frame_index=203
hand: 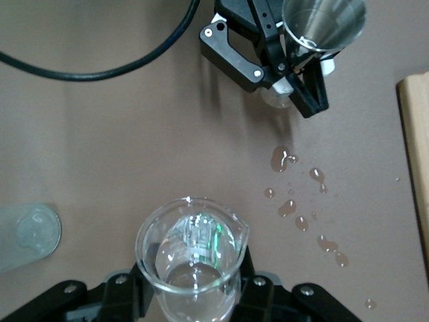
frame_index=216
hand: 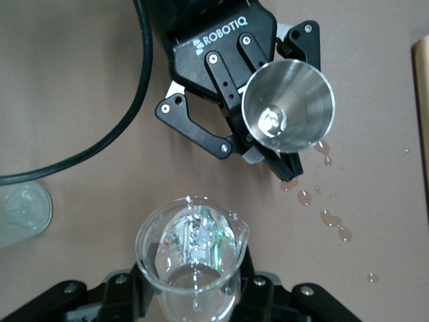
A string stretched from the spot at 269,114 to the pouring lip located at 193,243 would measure 3.8 inches.
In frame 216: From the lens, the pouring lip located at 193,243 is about 5.5 inches away.
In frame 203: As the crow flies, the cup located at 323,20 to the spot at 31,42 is 14.9 inches.
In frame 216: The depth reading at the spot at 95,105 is 12.1 inches.
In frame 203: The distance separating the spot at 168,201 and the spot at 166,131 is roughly 3.2 inches.
